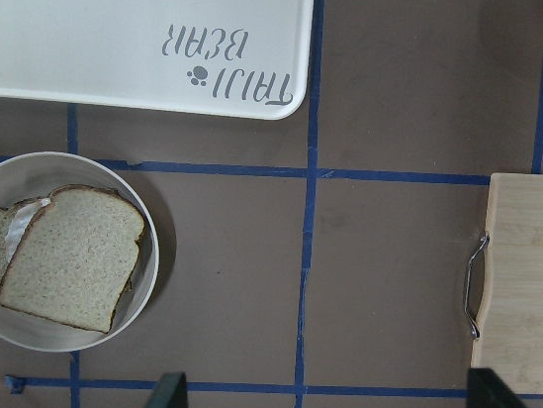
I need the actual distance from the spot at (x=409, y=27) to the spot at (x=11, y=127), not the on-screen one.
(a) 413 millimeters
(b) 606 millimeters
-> (a) 413 millimeters
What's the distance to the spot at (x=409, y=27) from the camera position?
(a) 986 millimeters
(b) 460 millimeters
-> (b) 460 millimeters
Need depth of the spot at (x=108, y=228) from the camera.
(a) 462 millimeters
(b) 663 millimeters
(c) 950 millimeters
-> (a) 462 millimeters
